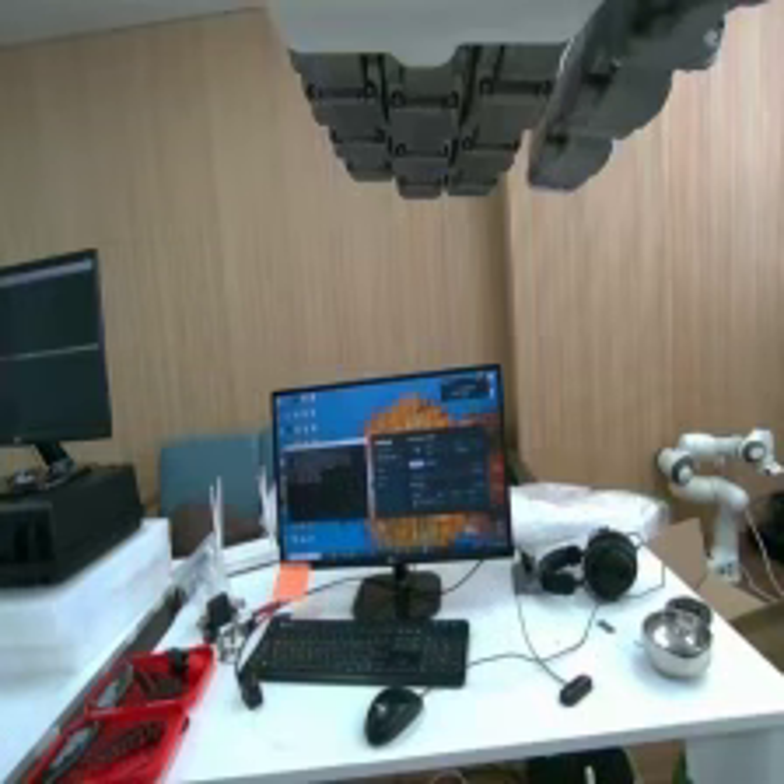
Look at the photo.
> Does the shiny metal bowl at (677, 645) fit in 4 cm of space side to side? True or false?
False
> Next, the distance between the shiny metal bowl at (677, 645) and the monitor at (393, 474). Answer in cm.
59.4
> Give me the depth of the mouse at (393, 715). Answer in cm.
76.8
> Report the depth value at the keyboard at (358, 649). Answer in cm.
95.7
